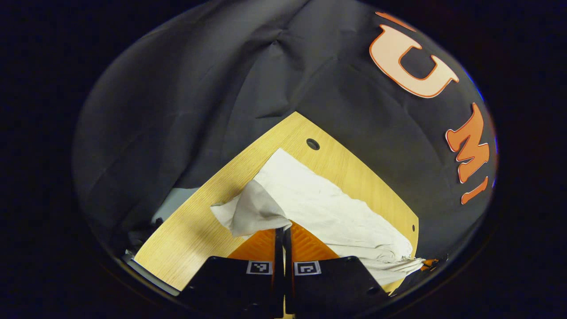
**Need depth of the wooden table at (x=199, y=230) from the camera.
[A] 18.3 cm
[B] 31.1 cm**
A

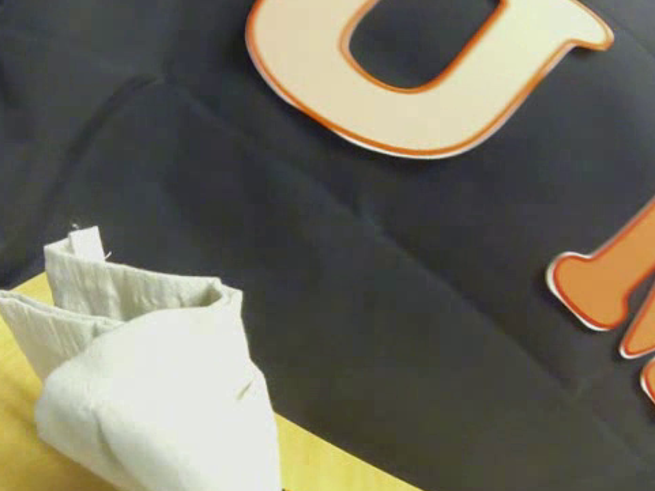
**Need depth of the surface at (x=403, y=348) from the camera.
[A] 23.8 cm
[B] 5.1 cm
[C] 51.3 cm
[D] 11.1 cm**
C

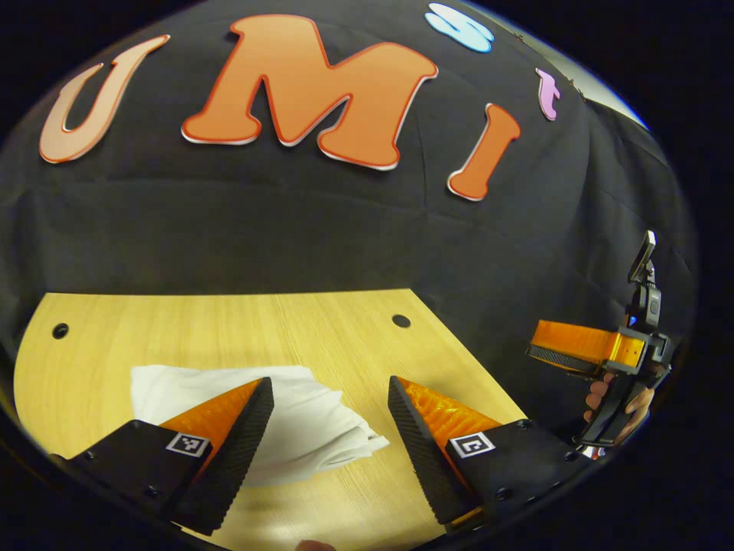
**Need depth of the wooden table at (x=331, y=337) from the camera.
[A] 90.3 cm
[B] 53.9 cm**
B

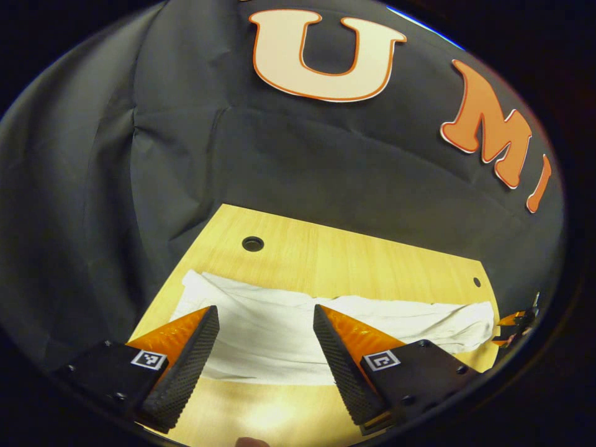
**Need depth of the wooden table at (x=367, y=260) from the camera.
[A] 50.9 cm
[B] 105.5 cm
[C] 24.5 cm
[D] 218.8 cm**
A

